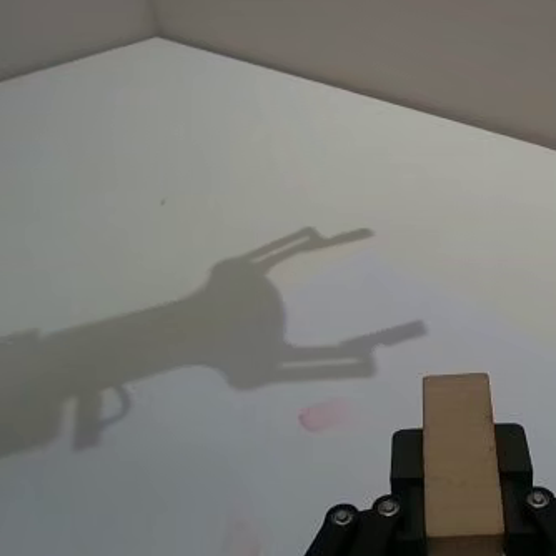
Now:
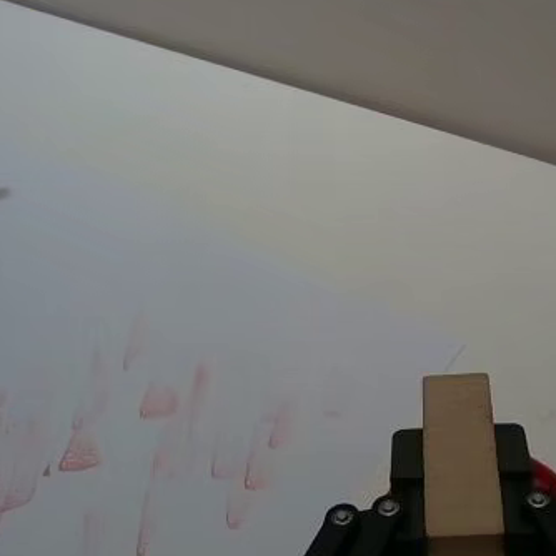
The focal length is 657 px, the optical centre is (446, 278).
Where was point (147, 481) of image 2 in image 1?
out of view
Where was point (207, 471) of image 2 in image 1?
out of view
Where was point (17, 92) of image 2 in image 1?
[384, 207]
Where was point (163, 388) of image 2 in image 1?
out of view
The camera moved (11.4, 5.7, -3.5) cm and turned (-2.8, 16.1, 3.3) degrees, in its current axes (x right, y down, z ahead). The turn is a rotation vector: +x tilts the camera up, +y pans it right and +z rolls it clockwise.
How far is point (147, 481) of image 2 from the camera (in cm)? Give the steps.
Same point in image 1: out of view, so can't triangulate
Depth by eye ≈ 21.3 cm
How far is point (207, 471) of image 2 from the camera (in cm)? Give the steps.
Same point in image 1: out of view, so can't triangulate
Depth by eye ≈ 21.9 cm
